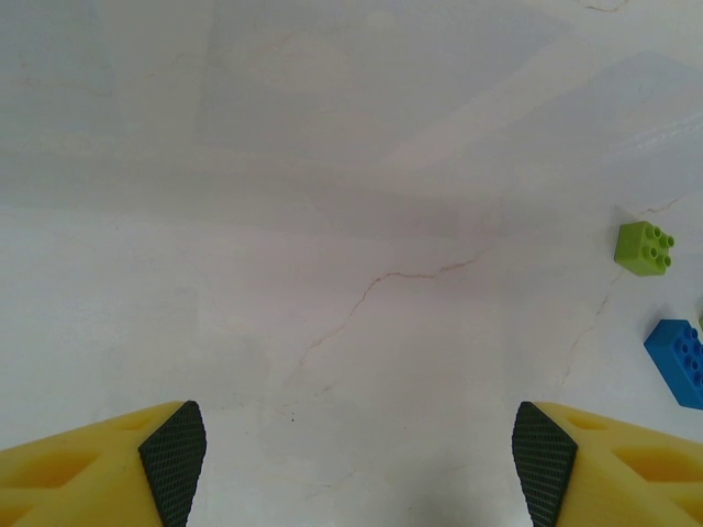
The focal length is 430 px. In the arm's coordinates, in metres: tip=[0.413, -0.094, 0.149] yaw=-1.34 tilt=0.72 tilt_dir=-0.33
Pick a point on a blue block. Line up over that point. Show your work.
Blue block: at (674, 348)
Going straight down, the gripper lands at: (247, 371)
Error right in the picture ≈ 0.307 m
Error up in the picture ≈ 0.001 m
Picture right, in the arm's axes = (cos(yaw), sin(yaw)) = (cos(-1.34), sin(-1.34)) = (0.229, -0.973)
Picture up, in the arm's axes = (-sin(yaw), cos(yaw)) = (0.973, 0.229)
Move = error right × picture right + error up × picture up = 0.307 × (0.229, -0.973) + 0.001 × (0.973, 0.229) = (0.071, -0.298) m
Goal = tip + move = (0.413, -0.094) + (0.071, -0.298) = (0.484, -0.392) m
Distance to move = √(0.071² + (-0.298)²) = 0.306 m
Lined up already (within 0.02 m)? 0.306 ≥ 0.02, so no
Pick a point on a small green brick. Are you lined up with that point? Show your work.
Small green brick: at (643, 244)
Going straight down, the gripper lands at: (247, 371)
Error right in the picture ≈ 0.280 m
Error up in the picture ≈ 0.077 m
Picture right, in the arm's axes = (cos(yaw), sin(yaw)) = (cos(-1.34), sin(-1.34)) = (0.229, -0.973)
Picture up, in the arm's axes = (-sin(yaw), cos(yaw)) = (0.973, 0.229)
Move = error right × picture right + error up × picture up = 0.280 × (0.229, -0.973) + 0.077 × (0.973, 0.229) = (0.139, -0.255) m
Goal = tip + move = (0.413, -0.094) + (0.139, -0.255) = (0.552, -0.349) m
Distance to move = √(0.139² + (-0.255)²) = 0.290 m
Lined up (within 0.02 m)? 0.290 ≥ 0.02, so no
